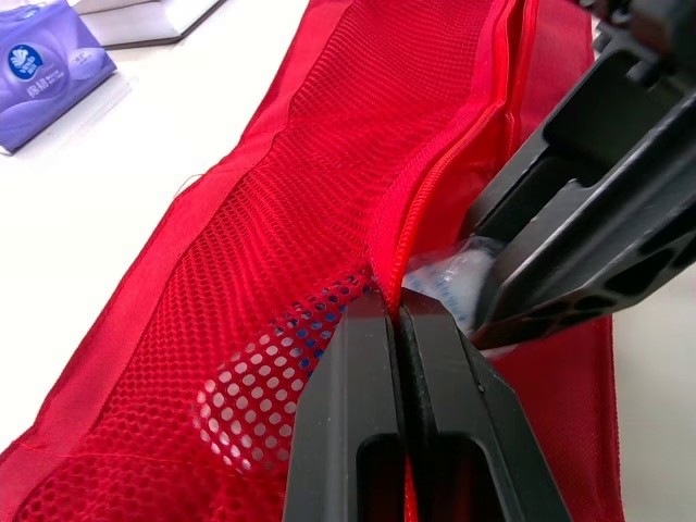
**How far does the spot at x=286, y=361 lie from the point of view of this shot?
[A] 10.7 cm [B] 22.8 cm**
A

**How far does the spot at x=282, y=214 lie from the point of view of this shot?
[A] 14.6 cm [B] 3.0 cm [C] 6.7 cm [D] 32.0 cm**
A

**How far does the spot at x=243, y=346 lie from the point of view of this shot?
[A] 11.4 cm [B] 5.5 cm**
A

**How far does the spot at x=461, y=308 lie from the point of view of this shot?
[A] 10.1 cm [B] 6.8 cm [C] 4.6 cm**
A

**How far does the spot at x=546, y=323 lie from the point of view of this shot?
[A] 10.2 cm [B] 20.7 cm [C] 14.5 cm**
A

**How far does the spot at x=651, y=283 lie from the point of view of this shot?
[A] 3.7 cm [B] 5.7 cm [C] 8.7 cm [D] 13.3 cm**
C

